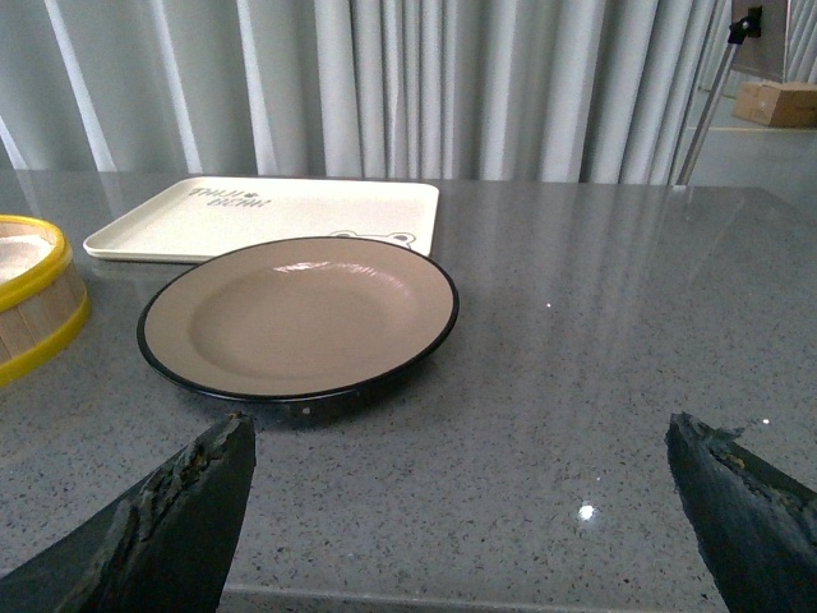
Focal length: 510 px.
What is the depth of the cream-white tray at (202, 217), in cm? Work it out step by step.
Actual size ~ 38.2 cm
Opposite edges: (115, 220), (433, 220)
Size in pixels = 433 - 115 = 318 px
Depth = focal length * actual size / size in pixels = 510 * 38.2 / 318 = 61.3 cm
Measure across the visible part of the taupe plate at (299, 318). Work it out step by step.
Actual size ~ 21.5 cm
Opposite edges: (137, 334), (457, 305)
Size in pixels = sqrt((457 - 137)**2 + (334 - 305)**2) = 321 px
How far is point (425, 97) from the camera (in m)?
0.74
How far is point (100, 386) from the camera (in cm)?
36.3
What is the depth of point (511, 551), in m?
0.25
